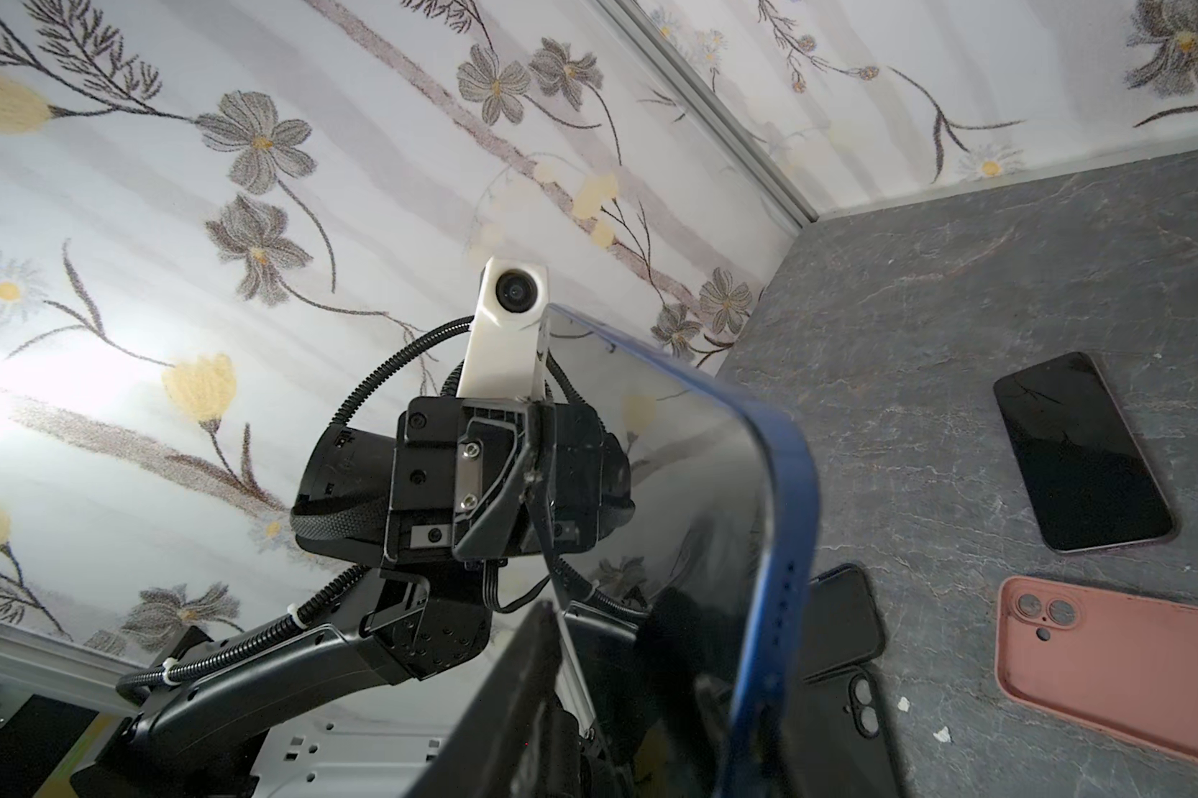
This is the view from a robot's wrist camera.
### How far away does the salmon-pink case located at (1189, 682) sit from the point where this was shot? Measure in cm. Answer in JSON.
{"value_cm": 26.7}

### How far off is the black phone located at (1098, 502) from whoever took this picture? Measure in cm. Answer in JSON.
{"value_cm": 33.3}

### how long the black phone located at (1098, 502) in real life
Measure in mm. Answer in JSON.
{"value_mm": 141}

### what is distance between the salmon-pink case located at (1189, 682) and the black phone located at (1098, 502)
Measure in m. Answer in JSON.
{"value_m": 0.099}

